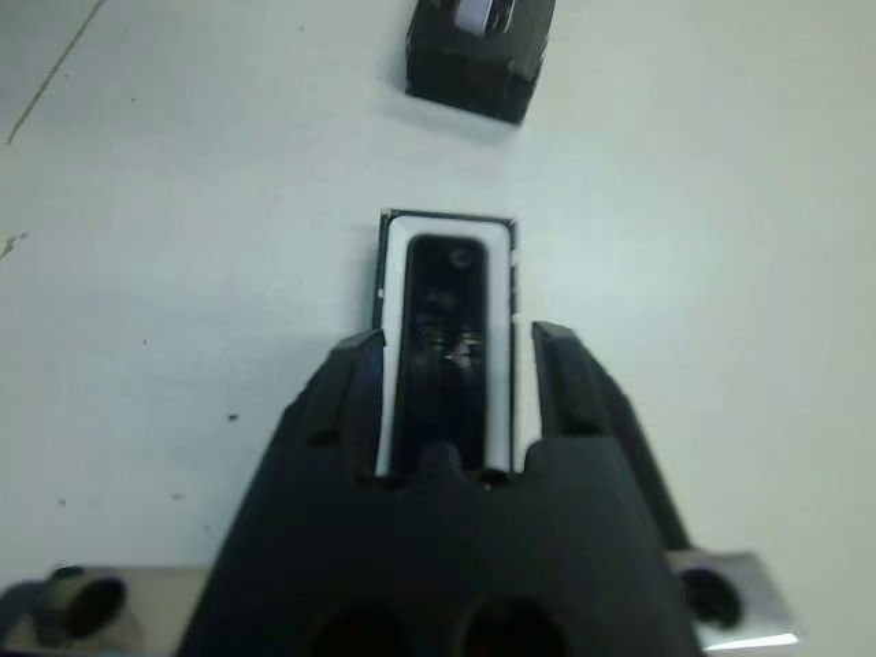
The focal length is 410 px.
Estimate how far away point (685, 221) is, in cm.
18.3
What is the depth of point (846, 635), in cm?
15.1
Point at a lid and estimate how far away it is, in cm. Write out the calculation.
Pixel: (478, 48)
Opposite edges: (409, 31), (541, 64)
Size in the image = √((541 − 409)² + (64 − 31)²) = 136 px
True size ≈ 5.3 cm
Distance from the camera = focal length × true size ÷ size in the image = 410 × 5.3 ÷ 136 = 16.0 cm
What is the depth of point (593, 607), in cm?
4.4
